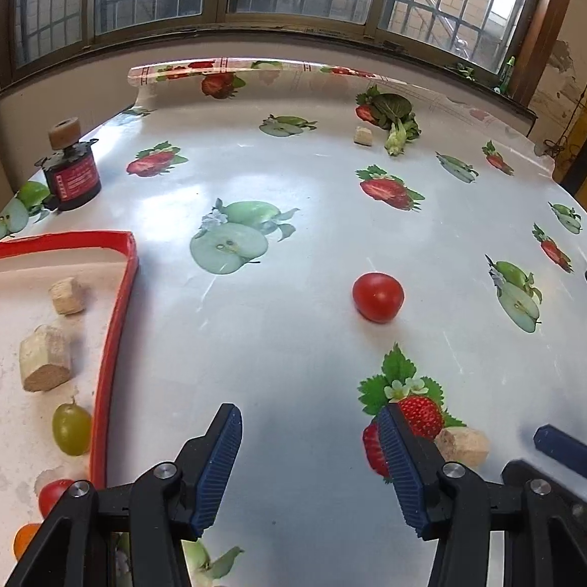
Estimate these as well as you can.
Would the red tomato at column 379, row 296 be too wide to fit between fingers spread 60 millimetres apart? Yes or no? no
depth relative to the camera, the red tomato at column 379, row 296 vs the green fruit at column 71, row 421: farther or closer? farther
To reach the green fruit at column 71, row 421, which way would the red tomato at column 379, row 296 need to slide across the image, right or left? left
